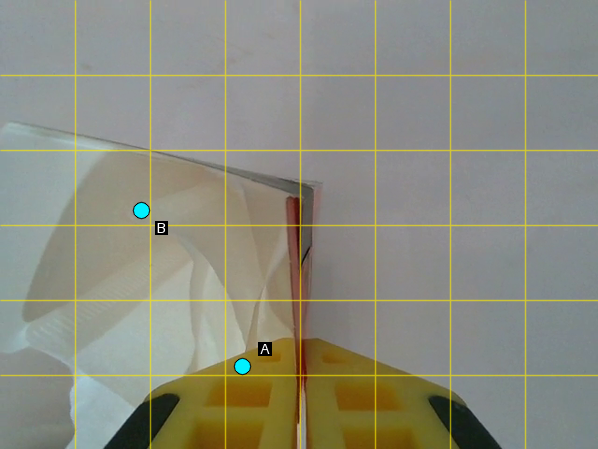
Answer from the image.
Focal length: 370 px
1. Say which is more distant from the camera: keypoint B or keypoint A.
Keypoint B
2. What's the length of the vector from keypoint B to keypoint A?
About 202 mm
